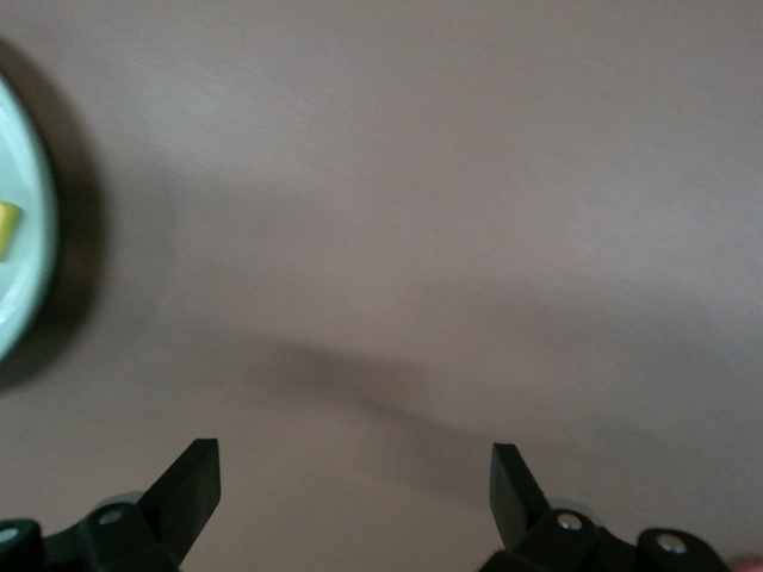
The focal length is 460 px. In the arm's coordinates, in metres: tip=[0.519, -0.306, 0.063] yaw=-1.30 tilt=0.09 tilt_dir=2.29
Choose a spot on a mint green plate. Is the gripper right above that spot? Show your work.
Mint green plate: pixel (28, 262)
Where the gripper would land: (376, 396)
Gap right in the image ≈ -0.153 m
Gap up in the image ≈ 0.073 m
Image right, in the arm's axes = (cos(yaw), sin(yaw)) = (cos(-1.30), sin(-1.30)) = (0.267, -0.964)
Image up, in the arm's axes = (-sin(yaw), cos(yaw)) = (0.964, 0.267)
Move = gap right × image right + gap up × image up = -0.153 × (0.267, -0.964) + 0.073 × (0.964, 0.267) = (0.030, 0.167) m
New position = tip + move = (0.519, -0.306) + (0.030, 0.167) = (0.549, -0.139) m
Length of the move = √(0.030² + 0.167²) = 0.170 m
Lined up (within 0.02 m)? 0.170 ≥ 0.02, so no
